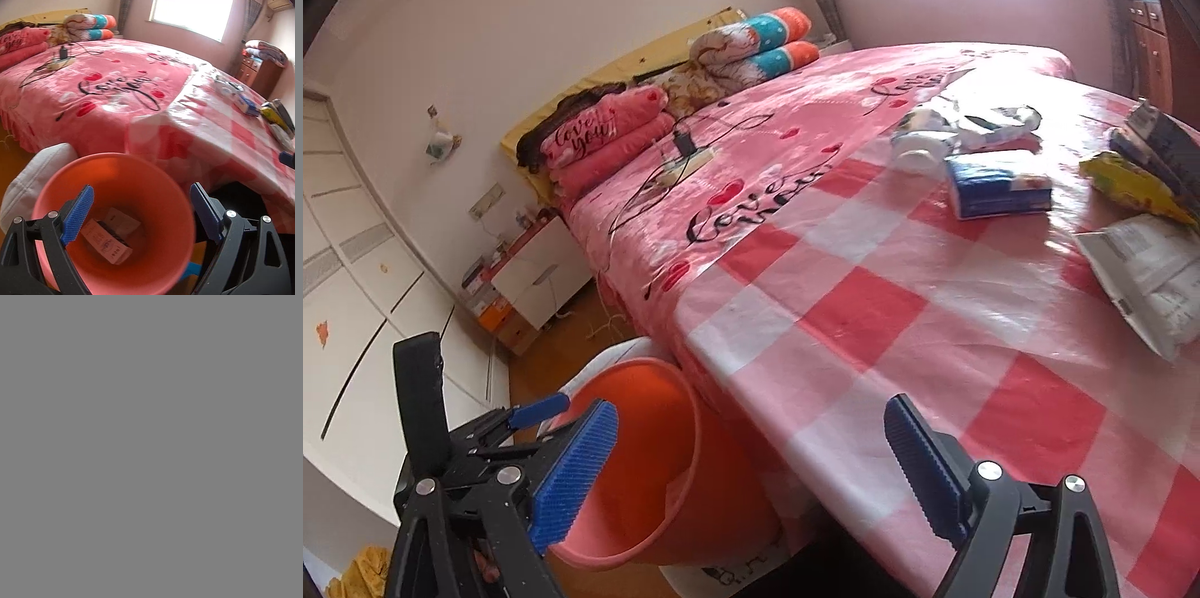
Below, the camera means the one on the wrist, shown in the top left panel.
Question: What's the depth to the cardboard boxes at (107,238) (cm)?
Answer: 24.3 centimeters from the camera.

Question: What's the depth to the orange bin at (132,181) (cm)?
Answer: 23.8 centimeters from the camera.

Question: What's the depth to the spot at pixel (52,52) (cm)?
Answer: 81.4 centimeters from the camera.

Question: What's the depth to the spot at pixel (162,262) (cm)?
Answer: 15.9 centimeters from the camera.

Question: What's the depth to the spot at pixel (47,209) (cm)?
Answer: 13.6 centimeters from the camera.

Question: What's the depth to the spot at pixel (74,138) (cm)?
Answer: 30.0 centimeters from the camera.

